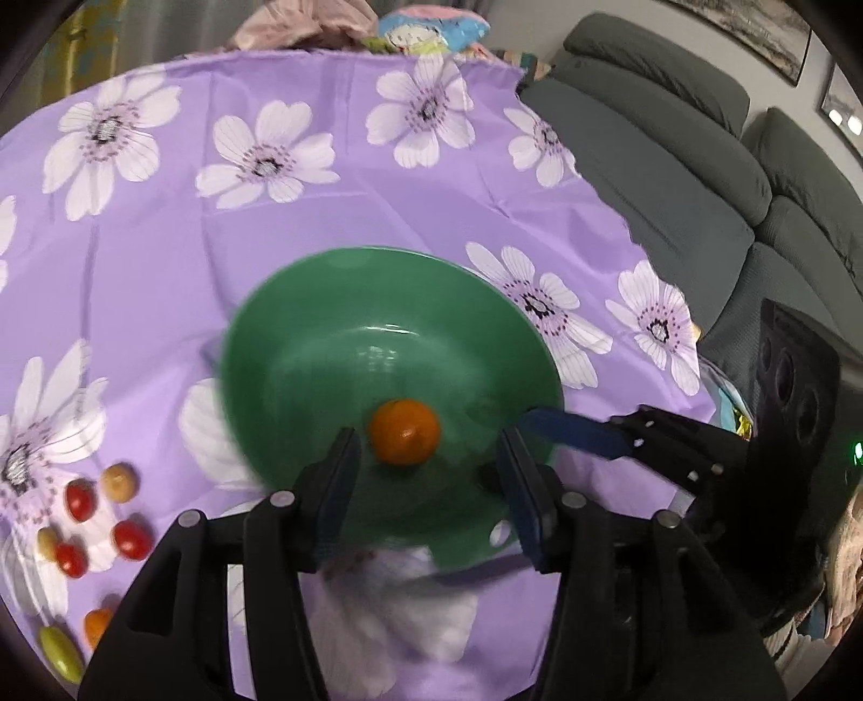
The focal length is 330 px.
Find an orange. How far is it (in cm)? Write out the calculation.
Location: (405, 440)
Opposite edges: (368, 438), (440, 428)
Size in pixels = √((440 - 368)² + (438 - 428)²) = 73 px
Actual size ≈ 4.7 cm
Distance from the camera = focal length × actual size / size in pixels = 330 × 4.7 / 73 = 21.2 cm
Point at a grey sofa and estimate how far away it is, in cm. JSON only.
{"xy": [675, 162], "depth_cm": 51.5}
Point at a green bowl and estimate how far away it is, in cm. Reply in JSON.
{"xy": [302, 345], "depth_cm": 23.6}
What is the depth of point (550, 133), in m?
0.576
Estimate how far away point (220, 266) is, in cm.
27.1
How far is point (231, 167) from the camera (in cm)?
38.6
